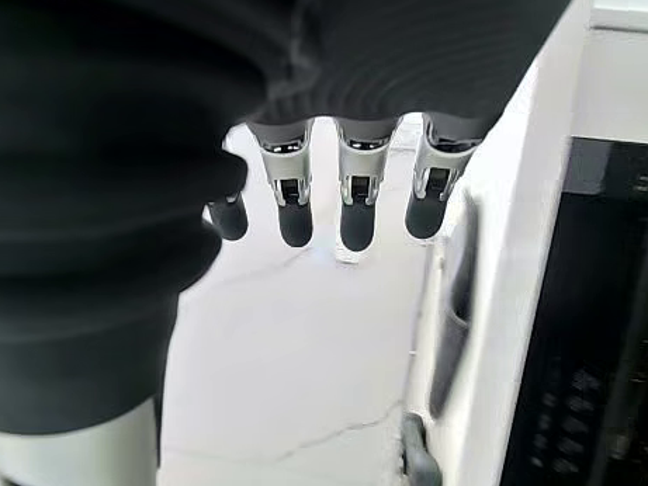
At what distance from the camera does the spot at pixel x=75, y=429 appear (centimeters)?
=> 6.1 cm
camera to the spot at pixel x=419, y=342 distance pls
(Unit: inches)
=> 35.7 in
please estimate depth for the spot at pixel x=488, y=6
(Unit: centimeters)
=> 7.2 cm
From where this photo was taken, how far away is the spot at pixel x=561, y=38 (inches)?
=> 15.1 in
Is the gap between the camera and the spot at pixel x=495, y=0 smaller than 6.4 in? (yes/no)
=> yes
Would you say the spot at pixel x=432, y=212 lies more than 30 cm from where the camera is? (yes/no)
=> no
